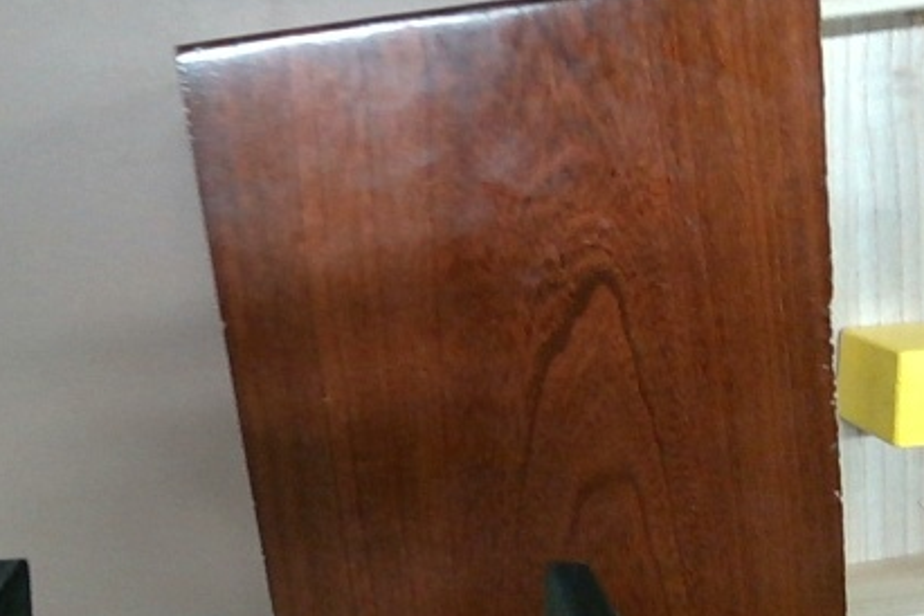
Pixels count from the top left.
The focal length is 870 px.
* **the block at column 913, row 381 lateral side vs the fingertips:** right
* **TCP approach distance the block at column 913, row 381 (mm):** 253
